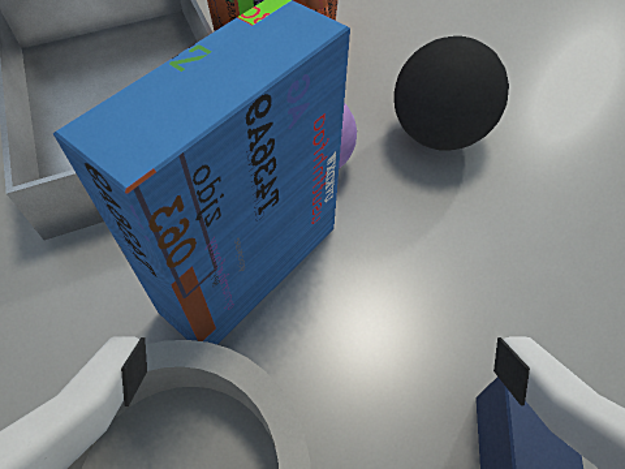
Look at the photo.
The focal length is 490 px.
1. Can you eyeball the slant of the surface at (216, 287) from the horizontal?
90 deg
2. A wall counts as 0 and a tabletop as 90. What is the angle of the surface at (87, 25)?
1 deg
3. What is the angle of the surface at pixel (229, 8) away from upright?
3 deg
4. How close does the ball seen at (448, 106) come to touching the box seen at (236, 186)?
6.1 cm
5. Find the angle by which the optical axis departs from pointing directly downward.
34 deg
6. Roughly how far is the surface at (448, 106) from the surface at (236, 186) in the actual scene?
12.8 cm
